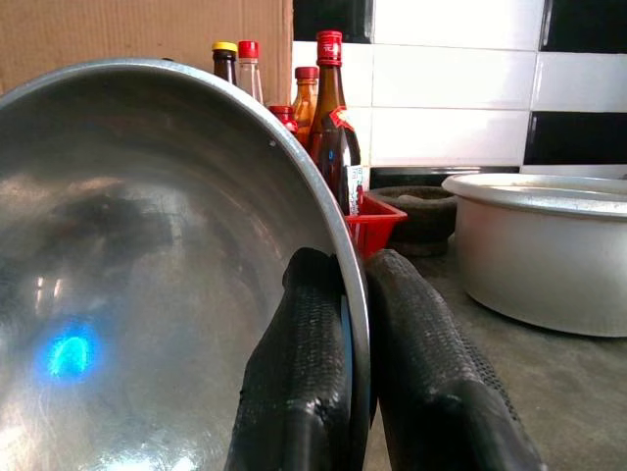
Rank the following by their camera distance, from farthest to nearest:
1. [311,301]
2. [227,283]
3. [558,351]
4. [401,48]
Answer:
[401,48] > [558,351] > [227,283] > [311,301]

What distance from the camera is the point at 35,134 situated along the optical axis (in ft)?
0.376

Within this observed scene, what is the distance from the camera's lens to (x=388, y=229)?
455 millimetres

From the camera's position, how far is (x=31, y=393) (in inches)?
4.97

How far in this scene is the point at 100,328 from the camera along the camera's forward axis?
5.19 inches

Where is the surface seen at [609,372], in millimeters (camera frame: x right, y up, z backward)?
(224, -106, -304)

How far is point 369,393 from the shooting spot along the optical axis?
0.228 feet

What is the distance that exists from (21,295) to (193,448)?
0.249 ft

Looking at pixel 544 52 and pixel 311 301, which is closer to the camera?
pixel 311 301

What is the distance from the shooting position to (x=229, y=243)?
0.409 ft

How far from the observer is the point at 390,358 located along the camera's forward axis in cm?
6.7

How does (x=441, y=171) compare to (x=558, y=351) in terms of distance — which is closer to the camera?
(x=558, y=351)

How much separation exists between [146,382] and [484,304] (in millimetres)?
359

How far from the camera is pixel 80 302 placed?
0.438 ft

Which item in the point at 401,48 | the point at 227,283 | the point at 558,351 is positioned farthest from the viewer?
the point at 401,48

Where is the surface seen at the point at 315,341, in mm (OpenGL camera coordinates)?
(0, -17, -62)

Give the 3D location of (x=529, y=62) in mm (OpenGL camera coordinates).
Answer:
(379, 301, -704)

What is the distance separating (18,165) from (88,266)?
0.037 m

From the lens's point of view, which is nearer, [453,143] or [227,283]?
[227,283]

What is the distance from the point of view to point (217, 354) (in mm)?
122

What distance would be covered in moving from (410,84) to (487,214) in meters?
0.384

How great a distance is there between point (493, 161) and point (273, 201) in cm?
72.6

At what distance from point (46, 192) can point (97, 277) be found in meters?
0.032
